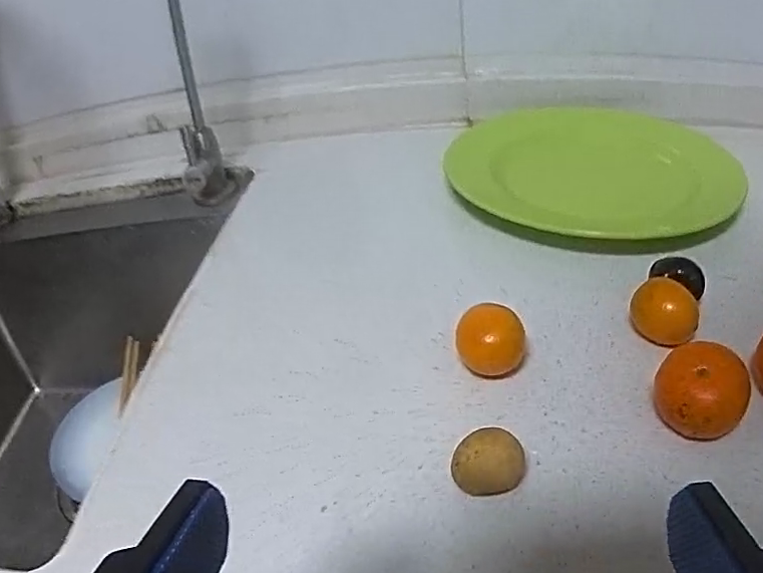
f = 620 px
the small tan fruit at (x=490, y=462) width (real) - 2.8 cm
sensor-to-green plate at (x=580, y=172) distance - 44.3 cm
